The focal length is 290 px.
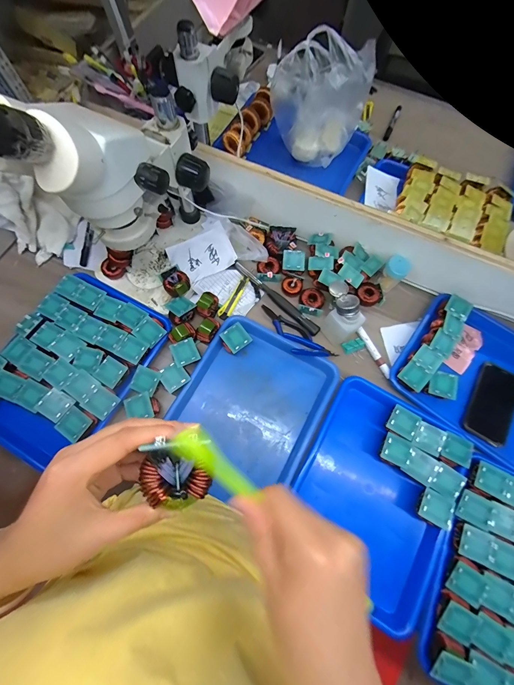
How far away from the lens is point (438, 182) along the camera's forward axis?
68.3cm

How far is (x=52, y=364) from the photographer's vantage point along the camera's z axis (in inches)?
20.54

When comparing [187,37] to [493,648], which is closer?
[493,648]

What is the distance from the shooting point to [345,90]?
609mm

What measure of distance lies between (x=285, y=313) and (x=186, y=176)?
309 mm

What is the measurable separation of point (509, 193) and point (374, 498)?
2.467 ft

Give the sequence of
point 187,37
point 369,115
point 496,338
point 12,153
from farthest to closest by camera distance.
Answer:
point 369,115, point 496,338, point 187,37, point 12,153

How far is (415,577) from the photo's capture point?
0.460m

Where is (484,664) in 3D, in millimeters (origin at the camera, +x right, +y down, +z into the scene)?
(321, 454, 408)

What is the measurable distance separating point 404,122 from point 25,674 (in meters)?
1.180

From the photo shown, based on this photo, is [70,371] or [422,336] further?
[422,336]

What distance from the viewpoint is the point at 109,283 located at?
602 mm

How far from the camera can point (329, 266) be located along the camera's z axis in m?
0.594

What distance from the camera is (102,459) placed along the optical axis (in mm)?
182

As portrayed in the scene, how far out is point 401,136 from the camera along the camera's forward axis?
0.819 m

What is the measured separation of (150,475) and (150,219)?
15.94 inches

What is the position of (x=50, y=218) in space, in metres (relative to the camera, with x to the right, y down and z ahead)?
(-0.436, -0.262, 0.610)

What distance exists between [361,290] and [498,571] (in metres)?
0.514

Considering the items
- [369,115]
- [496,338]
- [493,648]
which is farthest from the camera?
[369,115]

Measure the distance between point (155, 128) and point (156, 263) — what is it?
240 millimetres

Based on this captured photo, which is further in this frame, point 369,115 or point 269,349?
point 369,115

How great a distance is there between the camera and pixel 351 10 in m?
1.433

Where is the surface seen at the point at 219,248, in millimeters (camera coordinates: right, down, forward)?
(-78, -197, 606)
